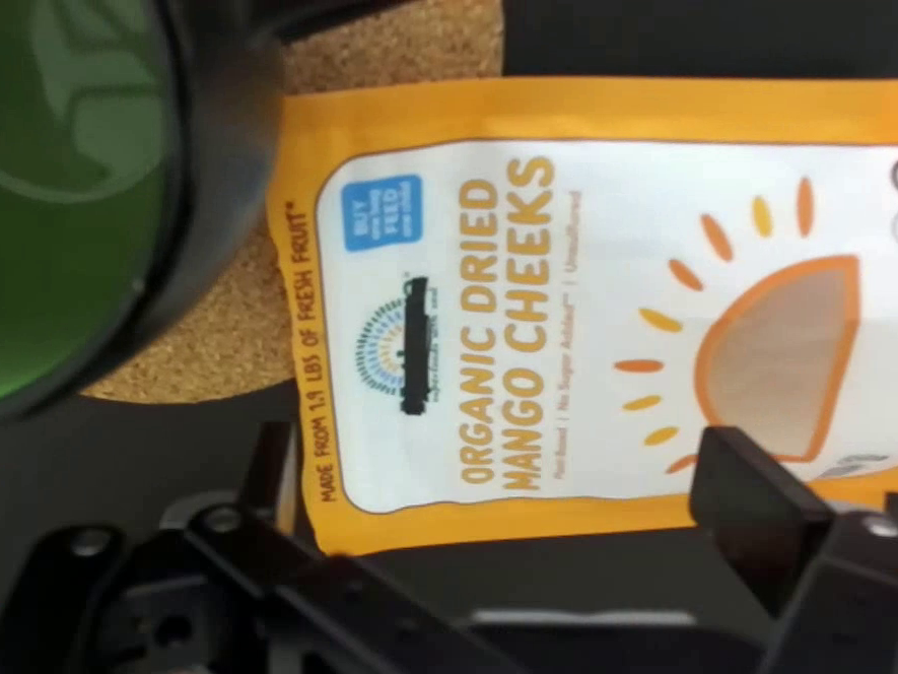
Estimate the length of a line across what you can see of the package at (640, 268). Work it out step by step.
True span ≈ 13.3 cm
Endpoints: (625, 79), (662, 527)
Span in pixels = sqrt((662 - 625)^2 + (527 - 79)^2) = 450 px
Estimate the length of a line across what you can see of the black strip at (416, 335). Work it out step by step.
True span ≈ 4.0 cm
Endpoints: (416, 278), (416, 414)
Span in pixels = 414 - 278 = 136 px
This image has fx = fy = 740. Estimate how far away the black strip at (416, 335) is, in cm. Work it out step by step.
Depth = focal length * true span / span in pixels = 740 * 4.0 / 136 = 21.8 cm
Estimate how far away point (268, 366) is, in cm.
22.6
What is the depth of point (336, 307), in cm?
20.3
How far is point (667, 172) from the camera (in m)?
0.185
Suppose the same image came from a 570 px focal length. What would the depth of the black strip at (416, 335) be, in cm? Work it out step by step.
Depth = focal length * true span / span in pixels = 570 * 4.0 / 136 = 16.8 cm
